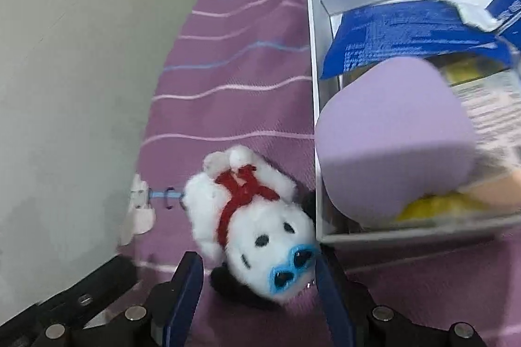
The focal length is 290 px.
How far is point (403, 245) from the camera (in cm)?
10.7
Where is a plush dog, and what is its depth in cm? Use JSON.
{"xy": [252, 230], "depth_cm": 12.0}
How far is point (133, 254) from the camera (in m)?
0.169
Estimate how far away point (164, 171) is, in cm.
18.5
